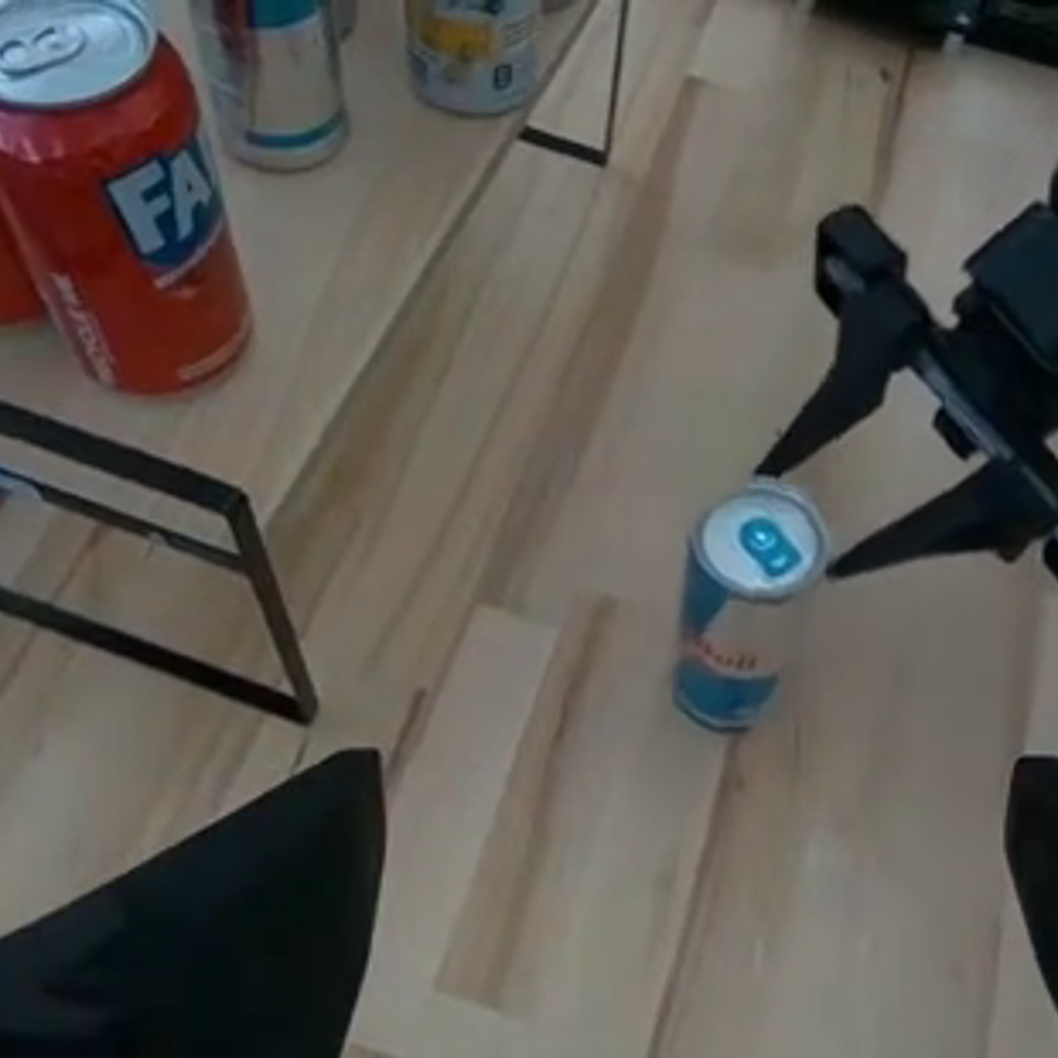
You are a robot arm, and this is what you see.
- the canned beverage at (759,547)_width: 4.5 centimeters
